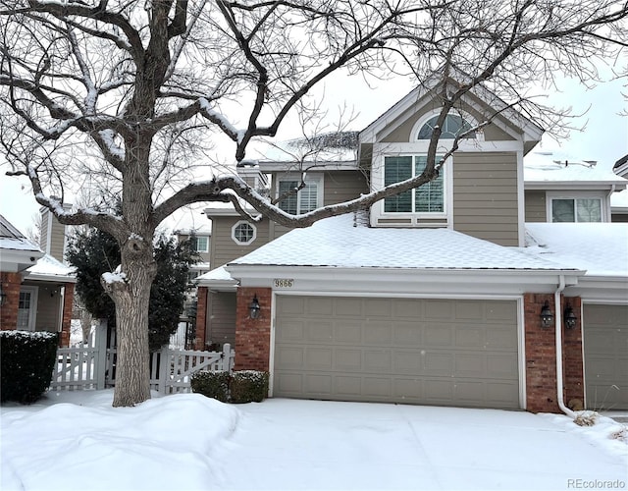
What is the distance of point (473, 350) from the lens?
407 inches

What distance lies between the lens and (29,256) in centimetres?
1046

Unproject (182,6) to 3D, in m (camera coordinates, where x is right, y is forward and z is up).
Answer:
(-2.18, 8.68, 3.95)

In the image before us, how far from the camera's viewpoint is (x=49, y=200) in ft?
28.9

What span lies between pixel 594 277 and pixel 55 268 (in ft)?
54.3

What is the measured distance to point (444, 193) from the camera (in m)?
12.4

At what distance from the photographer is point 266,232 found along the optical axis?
1788cm

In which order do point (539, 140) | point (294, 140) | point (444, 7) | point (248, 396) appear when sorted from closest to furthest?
point (444, 7), point (248, 396), point (539, 140), point (294, 140)

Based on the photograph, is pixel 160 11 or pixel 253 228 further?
pixel 253 228

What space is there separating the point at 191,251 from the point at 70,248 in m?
2.77

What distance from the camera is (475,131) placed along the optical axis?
8.65 metres

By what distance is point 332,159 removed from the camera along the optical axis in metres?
14.8

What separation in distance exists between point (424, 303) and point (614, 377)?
4.12 m

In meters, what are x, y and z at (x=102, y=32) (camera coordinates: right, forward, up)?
(-3.55, 8.80, 3.56)

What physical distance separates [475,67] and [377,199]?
2.80 metres

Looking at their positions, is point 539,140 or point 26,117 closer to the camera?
point 26,117

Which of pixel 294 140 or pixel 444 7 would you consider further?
pixel 294 140

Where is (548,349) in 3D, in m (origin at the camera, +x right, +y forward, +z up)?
(4.47, 10.02, -1.98)

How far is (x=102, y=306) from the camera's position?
468 inches

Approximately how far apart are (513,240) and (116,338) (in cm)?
924

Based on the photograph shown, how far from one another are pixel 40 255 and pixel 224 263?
7.96 meters

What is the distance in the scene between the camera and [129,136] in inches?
343

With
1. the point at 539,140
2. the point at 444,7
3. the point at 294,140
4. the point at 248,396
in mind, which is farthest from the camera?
the point at 294,140
